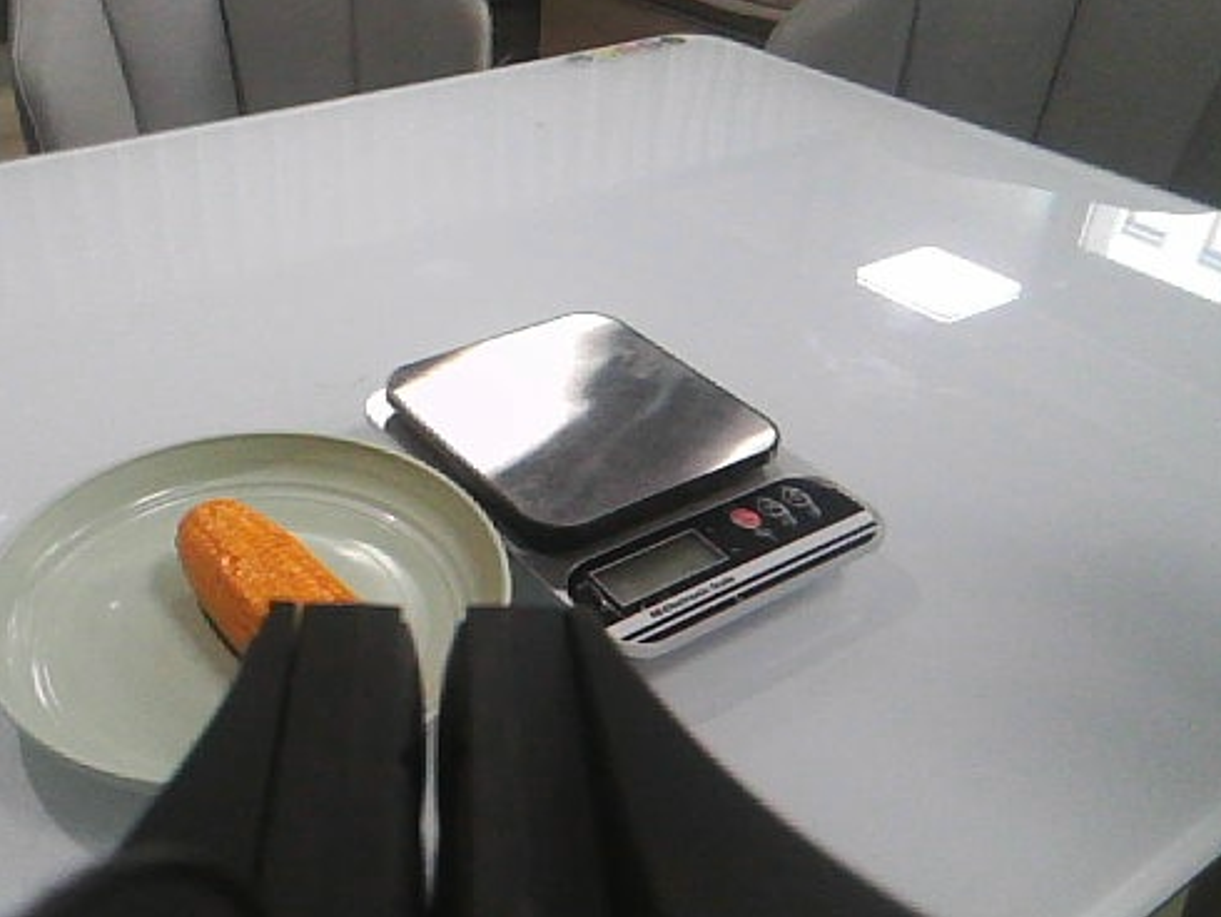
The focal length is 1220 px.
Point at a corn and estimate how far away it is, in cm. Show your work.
Position in the image: (242, 559)
Endpoints: (210, 617), (293, 534)
Span in pixels = sqrt((293 - 210)**2 + (617 - 534)**2) = 117 px
Actual span ~ 4.2 cm
Depth = focal length * actual span / span in pixels = 1220 * 4.2 / 117 = 43.8 cm
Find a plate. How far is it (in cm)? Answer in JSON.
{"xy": [103, 659], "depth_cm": 45.0}
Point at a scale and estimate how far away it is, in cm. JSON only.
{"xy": [636, 484], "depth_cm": 50.1}
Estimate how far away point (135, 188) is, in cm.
84.7
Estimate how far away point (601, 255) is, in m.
0.77
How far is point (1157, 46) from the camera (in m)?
1.02
